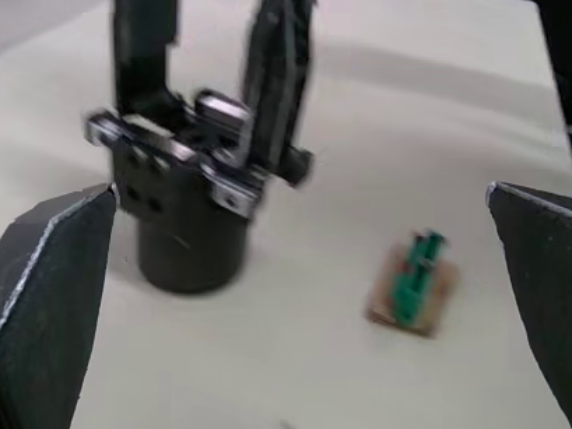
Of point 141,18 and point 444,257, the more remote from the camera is point 444,257.
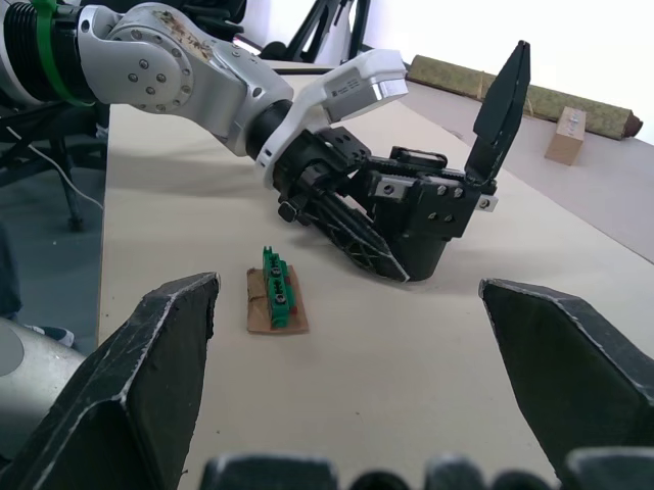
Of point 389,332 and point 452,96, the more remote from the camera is point 452,96.
